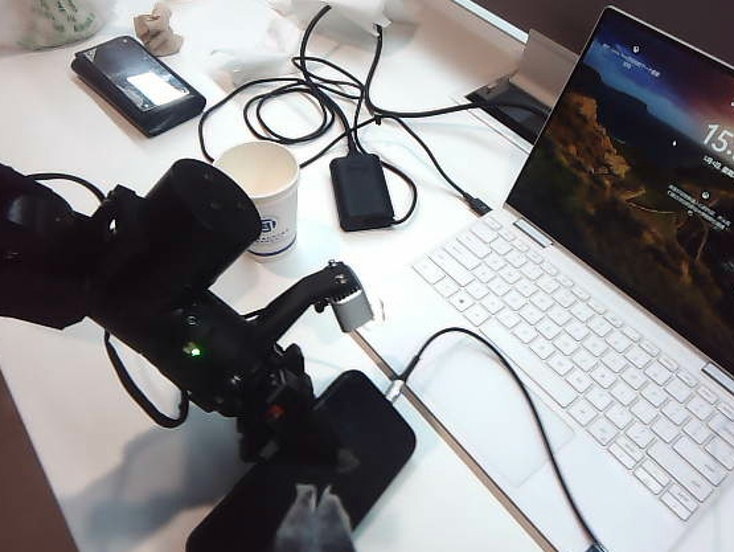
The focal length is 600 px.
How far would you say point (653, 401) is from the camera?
1.545 ft

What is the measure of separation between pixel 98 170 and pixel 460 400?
45.4 cm

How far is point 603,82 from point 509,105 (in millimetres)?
212

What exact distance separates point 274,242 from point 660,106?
341mm

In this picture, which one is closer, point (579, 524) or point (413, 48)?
point (579, 524)

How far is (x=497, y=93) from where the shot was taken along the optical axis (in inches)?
28.81

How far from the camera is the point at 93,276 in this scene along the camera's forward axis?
12.26 inches

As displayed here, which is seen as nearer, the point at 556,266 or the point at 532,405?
the point at 532,405

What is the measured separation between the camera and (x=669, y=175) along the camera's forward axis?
48.6 cm

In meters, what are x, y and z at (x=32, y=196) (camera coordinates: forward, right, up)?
(0.295, -0.163, 0.039)

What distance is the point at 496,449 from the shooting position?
45.1 cm

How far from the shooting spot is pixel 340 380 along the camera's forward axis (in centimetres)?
47.8

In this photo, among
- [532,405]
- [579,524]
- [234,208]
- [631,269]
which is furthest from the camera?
[631,269]

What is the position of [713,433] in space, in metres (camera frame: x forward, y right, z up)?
(0.457, 0.262, -0.119)

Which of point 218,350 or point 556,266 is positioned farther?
point 556,266

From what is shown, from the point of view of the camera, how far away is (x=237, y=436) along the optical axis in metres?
0.466

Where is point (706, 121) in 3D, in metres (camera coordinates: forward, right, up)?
(0.457, 0.258, 0.117)

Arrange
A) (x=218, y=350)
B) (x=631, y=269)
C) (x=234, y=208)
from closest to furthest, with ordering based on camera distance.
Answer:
(x=234, y=208)
(x=218, y=350)
(x=631, y=269)

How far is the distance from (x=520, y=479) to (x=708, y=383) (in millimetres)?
178

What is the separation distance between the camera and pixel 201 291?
0.329 metres

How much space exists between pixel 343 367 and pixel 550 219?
24.5cm

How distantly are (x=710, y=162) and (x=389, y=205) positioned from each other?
274mm

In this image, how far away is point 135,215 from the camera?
0.987ft
